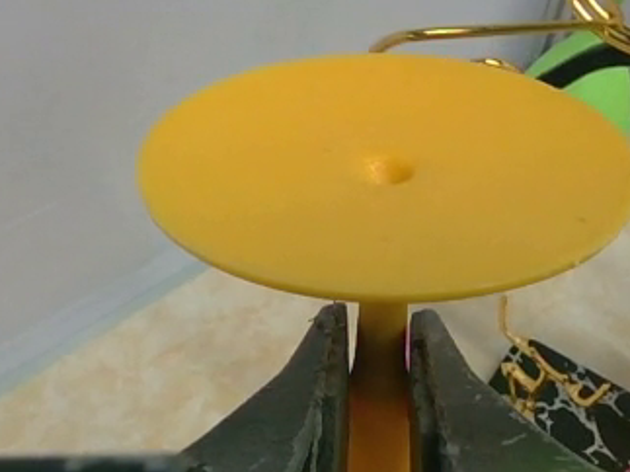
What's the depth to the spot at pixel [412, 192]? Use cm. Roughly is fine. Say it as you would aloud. eleven centimetres
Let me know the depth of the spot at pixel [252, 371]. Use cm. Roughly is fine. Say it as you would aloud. fifty-one centimetres
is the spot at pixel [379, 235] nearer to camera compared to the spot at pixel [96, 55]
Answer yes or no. yes
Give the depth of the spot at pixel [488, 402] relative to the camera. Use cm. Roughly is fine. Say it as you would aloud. ten centimetres
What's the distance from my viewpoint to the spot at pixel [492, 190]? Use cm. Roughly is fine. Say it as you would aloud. eleven centimetres
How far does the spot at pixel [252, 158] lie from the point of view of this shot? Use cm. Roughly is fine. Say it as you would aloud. twelve centimetres
